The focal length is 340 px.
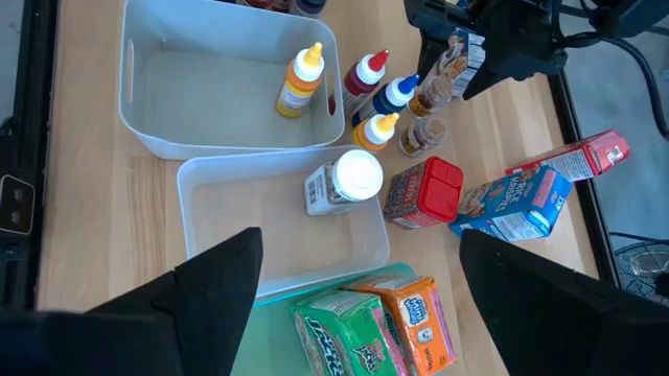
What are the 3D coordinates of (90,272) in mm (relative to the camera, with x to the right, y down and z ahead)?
(-216, 77, 300)

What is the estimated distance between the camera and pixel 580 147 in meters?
0.41

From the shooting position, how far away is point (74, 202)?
309mm

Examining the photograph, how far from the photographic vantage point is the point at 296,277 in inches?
14.16

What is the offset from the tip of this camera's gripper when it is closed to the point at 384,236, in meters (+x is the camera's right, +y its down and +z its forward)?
(0.040, 0.031, 0.225)

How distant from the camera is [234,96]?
1.262 ft

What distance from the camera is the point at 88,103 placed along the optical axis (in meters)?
0.33

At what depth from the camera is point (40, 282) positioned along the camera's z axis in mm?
287

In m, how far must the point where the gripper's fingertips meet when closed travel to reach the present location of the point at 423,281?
0.18

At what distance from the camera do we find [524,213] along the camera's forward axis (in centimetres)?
34.5

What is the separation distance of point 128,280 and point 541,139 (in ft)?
2.00

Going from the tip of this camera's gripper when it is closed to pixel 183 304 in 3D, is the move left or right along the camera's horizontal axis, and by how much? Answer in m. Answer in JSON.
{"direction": "left", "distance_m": 0.038}

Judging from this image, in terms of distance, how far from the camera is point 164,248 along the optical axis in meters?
0.33

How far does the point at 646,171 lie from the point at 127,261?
2.86 meters

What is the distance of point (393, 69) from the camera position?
0.48m

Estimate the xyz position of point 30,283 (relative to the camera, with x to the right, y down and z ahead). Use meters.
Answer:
(-0.254, 0.083, 0.284)

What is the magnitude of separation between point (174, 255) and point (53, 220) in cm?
10.5

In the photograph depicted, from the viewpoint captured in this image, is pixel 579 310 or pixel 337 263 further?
pixel 337 263

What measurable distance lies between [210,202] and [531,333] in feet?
1.06

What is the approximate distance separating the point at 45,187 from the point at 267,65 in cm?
25.5

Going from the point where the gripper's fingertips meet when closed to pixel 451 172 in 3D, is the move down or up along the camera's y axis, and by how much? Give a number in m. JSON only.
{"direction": "up", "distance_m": 0.033}

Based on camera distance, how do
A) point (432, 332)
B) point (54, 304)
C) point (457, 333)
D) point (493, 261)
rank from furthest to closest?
point (457, 333) → point (54, 304) → point (432, 332) → point (493, 261)

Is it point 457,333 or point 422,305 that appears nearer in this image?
point 422,305

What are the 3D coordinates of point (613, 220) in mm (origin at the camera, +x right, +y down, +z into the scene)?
(1593, 200, 1916)

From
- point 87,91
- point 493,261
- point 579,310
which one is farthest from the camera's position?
point 87,91

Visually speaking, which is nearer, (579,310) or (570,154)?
(579,310)

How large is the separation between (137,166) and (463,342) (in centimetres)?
42.0
